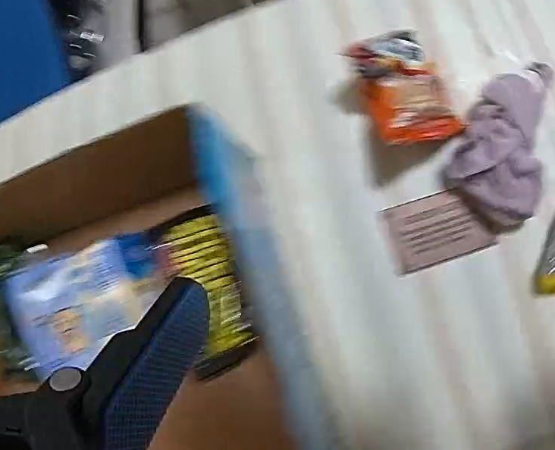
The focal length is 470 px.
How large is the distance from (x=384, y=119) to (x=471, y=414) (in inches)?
8.75

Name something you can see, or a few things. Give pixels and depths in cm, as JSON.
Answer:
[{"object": "cardboard box", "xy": [99, 208], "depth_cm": 36.1}, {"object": "crumpled lilac cloth", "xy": [501, 148], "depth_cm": 26.8}, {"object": "orange snack packet", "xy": [406, 95], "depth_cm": 28.3}, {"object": "striped cream tablecloth", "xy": [463, 352], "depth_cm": 30.4}, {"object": "brown card", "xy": [437, 235], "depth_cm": 31.5}]

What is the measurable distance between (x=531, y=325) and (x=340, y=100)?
22.3 cm

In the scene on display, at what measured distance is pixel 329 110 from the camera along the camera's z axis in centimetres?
34.4

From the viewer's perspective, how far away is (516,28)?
12.11 inches

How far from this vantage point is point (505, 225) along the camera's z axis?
302mm

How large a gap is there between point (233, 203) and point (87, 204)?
162 millimetres

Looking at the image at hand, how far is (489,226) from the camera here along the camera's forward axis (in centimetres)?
30.5

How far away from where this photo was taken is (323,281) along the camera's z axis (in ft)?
1.099

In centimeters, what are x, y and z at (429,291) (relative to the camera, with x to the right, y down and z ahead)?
(10.5, 4.9, 31.4)

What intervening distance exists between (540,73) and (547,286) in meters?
0.153

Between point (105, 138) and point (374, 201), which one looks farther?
point (374, 201)

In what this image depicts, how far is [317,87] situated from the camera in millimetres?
348

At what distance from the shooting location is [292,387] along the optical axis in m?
0.237

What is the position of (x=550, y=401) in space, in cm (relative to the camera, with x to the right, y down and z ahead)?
(19.0, 14.1, 28.3)

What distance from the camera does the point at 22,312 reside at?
344mm

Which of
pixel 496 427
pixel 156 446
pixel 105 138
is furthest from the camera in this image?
pixel 156 446

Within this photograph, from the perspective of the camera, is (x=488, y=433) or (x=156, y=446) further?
(x=156, y=446)
